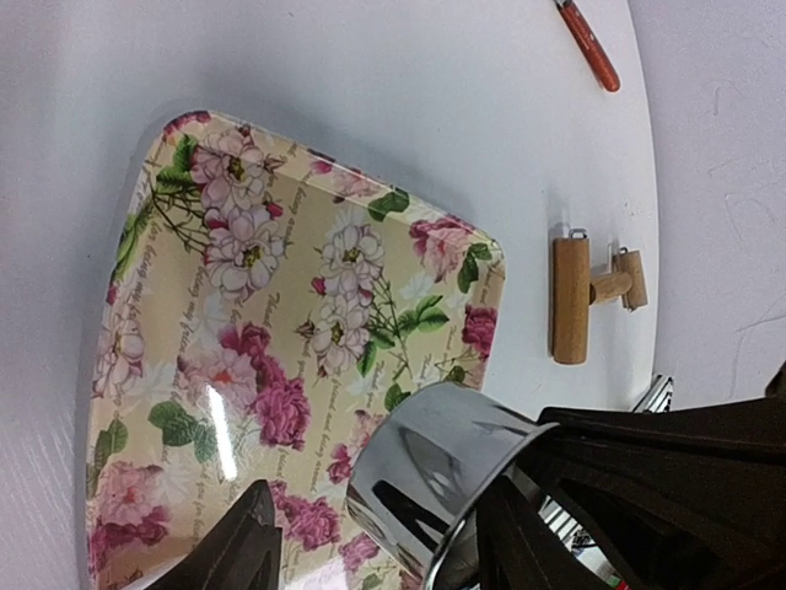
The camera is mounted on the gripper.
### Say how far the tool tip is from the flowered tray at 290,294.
It measures 11.1 cm.

